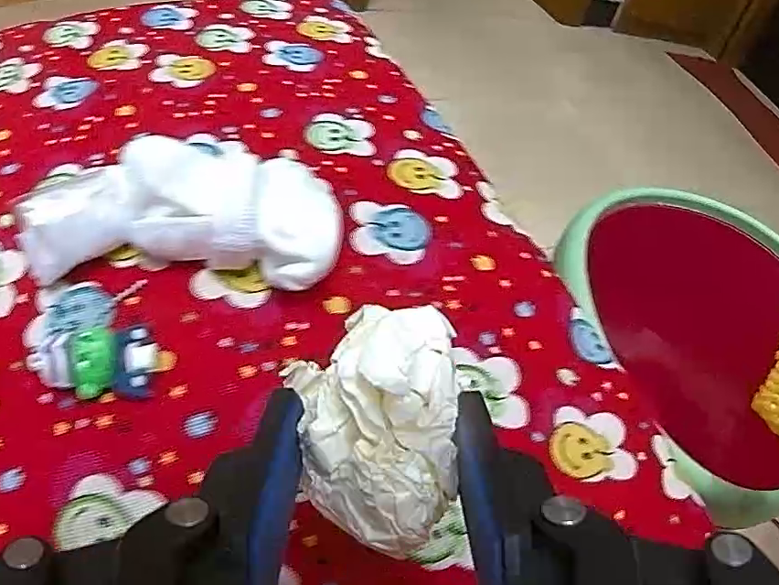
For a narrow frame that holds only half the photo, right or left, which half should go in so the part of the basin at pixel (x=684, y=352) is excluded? Left.
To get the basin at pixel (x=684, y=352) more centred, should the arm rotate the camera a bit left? No.
